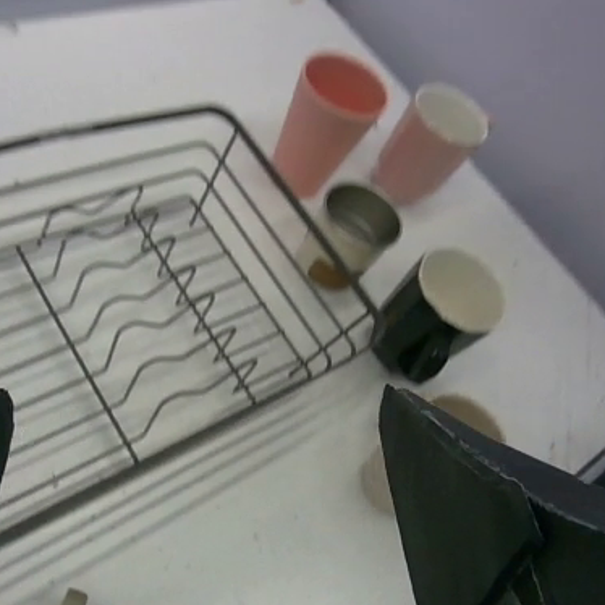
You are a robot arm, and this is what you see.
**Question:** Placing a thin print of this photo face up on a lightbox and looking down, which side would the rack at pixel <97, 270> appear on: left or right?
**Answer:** Left

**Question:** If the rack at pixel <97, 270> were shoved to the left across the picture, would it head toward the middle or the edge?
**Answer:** The edge

